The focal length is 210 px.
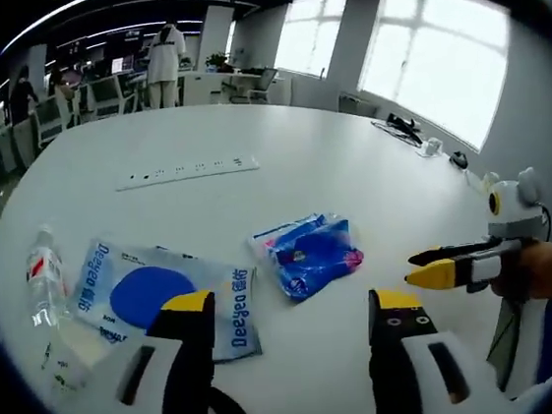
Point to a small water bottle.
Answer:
[42, 276]

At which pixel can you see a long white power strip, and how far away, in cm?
[188,171], 37.9 cm

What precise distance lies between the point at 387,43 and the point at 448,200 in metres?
2.50

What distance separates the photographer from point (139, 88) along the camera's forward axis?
1969 millimetres

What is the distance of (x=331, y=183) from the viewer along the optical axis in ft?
1.42

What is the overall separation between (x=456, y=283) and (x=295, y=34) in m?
4.53

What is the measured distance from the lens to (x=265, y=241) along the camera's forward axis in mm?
277

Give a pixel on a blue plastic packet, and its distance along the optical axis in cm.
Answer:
[307, 255], 25.6 cm

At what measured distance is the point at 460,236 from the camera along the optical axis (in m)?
0.36

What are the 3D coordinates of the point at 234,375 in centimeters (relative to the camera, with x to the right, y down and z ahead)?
(-4.1, 15.4, 14.1)

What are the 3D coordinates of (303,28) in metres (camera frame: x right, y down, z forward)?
(0.442, -3.378, 2.805)

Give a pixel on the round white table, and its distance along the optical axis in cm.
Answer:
(295, 154), 51.8 cm

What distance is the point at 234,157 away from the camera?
0.45 meters

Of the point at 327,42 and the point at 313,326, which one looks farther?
the point at 327,42

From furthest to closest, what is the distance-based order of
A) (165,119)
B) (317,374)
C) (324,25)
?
(324,25) → (165,119) → (317,374)

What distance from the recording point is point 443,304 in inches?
8.41

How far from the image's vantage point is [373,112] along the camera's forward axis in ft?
7.05

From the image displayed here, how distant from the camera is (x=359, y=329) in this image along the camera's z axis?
19.0cm

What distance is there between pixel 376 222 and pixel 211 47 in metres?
5.88

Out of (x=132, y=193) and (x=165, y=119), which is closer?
(x=132, y=193)

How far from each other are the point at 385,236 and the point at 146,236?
37.8cm
